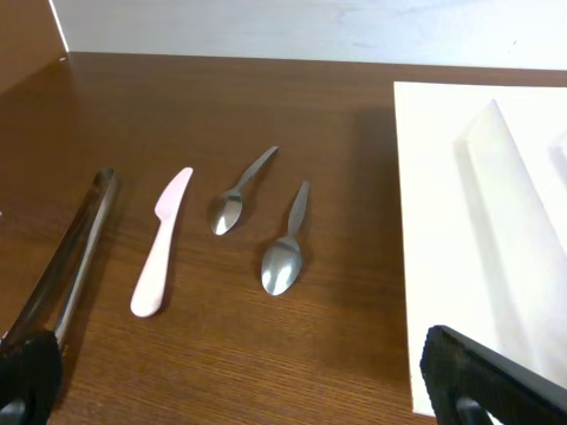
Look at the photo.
Do the gripper's fingertips sit within 0.1 m of the large metal spoon at column 284, row 260, measured in a straight line? Answer: No
If the gripper wants to steer clear of the pink plastic knife at column 150, row 287, which way should it move laterally? Answer: Right
If the gripper moves 0.073 m straight forward, do its fingertips undershoot the position level with the pink plastic knife at column 150, row 287? Answer: Yes
